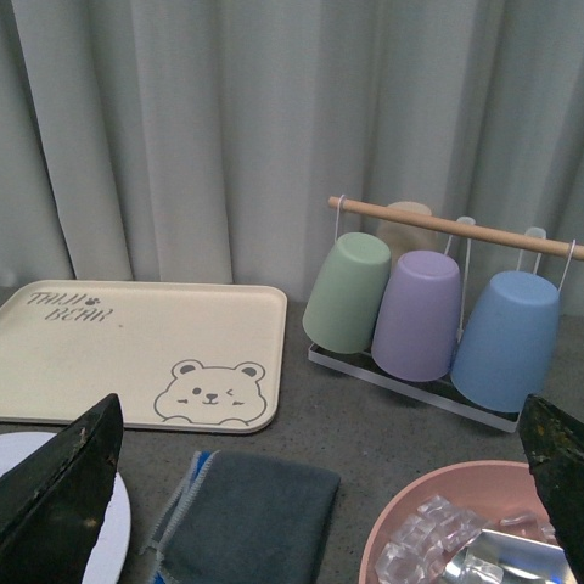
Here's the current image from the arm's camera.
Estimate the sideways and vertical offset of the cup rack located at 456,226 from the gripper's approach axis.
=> It's 17.4 centimetres right and 10.9 centimetres down in the gripper's frame.
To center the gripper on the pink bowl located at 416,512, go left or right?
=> Going by the photo, right.
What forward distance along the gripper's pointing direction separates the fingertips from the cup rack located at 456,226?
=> 37.5 centimetres.
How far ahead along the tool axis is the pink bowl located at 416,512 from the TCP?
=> Looks like 11.9 centimetres.
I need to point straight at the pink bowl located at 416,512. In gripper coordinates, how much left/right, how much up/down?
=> It's 8.3 centimetres right and 19.8 centimetres down.
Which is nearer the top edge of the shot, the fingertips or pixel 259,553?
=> The fingertips are closer to the top edge than pixel 259,553.
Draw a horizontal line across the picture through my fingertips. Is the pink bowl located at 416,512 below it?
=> Yes.
